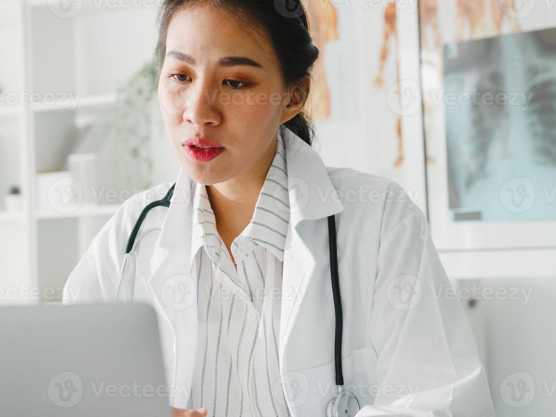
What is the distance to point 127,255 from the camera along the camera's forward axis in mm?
1306

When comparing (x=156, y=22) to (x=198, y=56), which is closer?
(x=198, y=56)

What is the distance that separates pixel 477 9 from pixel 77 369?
1739 mm

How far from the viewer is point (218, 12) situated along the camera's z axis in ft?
3.89

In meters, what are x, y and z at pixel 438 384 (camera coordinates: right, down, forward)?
(0.26, 0.29, 1.04)

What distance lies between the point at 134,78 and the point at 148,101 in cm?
11

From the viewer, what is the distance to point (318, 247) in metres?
1.23

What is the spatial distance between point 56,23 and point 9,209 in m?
0.80

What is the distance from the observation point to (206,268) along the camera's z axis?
51.6 inches

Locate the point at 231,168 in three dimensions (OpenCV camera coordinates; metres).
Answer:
(-0.09, -0.08, 1.20)

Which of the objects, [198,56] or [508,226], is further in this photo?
[508,226]

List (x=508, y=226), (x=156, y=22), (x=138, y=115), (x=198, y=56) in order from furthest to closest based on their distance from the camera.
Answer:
(x=138, y=115) → (x=508, y=226) → (x=156, y=22) → (x=198, y=56)

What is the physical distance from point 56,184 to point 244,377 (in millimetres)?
1562

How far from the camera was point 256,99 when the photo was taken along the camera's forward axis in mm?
1196

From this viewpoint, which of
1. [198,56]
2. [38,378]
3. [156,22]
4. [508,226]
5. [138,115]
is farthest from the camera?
[138,115]

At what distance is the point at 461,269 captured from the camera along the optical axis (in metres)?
1.95

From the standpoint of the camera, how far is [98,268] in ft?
4.46

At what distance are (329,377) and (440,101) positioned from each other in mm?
1145

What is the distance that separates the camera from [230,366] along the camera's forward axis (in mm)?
1222

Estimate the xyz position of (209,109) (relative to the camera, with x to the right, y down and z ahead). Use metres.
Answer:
(-0.13, -0.18, 1.16)

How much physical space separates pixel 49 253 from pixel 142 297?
1.39 metres

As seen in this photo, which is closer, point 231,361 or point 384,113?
point 231,361

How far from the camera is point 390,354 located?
1.11 meters
